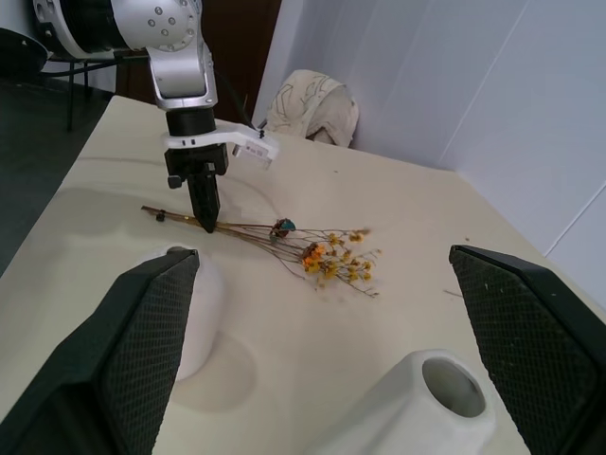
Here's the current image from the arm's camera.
Is the spot at (x=543, y=401) or is the tall white cone vase at (x=426, y=404) the farther one from the camera? -> the tall white cone vase at (x=426, y=404)
Judging from the image, how far is the tall white cone vase at (x=426, y=404) from the spot at (x=181, y=316), in centimeters? -> 14.1 centimeters
camera-to-spot at (x=340, y=97) minus camera-to-spot at (x=557, y=238), in centimeters? -> 58.9 centimeters
The spot at (x=64, y=245) or the spot at (x=181, y=316), farther from camera? -> the spot at (x=64, y=245)
Give me the range from the camera to the short white domed vase at (x=204, y=314). In centimeters, please. -> 25.3 centimeters
Say the depth of the spot at (x=413, y=165). In centimeters, please. -> 84.4 centimeters
